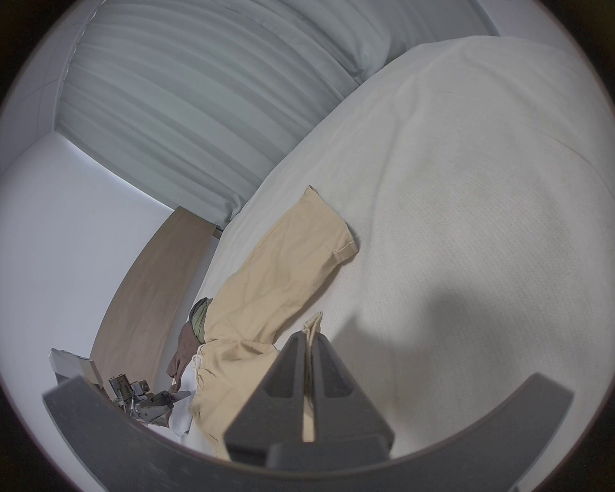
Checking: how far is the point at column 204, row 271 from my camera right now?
111.2 centimetres

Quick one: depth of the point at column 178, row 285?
91.6 centimetres

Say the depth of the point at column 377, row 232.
15.1 centimetres

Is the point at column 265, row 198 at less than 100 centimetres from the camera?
yes

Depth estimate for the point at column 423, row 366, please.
7.3 centimetres

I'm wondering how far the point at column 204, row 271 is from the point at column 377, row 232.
128.4 centimetres

